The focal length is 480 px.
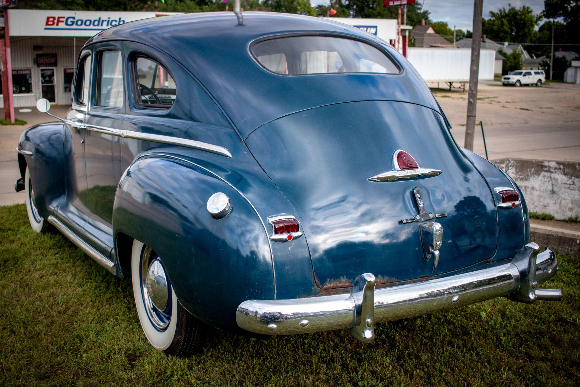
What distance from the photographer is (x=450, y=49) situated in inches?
1203

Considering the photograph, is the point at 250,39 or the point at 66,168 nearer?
the point at 250,39

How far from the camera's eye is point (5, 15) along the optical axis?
1459 centimetres

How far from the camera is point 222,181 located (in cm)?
220

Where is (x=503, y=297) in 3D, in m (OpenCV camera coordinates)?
(1.55, 0.76, 3.50)

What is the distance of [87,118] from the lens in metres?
3.66

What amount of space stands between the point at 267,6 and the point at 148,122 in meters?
18.2

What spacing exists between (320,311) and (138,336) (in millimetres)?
1448

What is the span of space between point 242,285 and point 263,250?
17cm

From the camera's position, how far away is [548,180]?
530 cm

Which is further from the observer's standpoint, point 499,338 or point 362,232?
point 499,338

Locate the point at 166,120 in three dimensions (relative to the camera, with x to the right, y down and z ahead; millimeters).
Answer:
(-718, -423, 2803)

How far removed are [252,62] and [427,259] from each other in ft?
4.57

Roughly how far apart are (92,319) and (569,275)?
11.4 ft

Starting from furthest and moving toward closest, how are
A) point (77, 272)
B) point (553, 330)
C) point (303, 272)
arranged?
point (77, 272) → point (553, 330) → point (303, 272)

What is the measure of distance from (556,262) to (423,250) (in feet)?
2.91

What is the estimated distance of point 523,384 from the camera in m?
2.44

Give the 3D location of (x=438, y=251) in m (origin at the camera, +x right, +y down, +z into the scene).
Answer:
(0.71, 0.28, 2.29)

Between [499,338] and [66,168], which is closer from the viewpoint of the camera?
[499,338]

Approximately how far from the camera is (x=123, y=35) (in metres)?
3.22

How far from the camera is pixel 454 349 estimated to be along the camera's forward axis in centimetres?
278

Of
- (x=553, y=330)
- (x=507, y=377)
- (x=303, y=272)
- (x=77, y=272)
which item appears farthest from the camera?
(x=77, y=272)

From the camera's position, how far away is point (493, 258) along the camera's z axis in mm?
2498
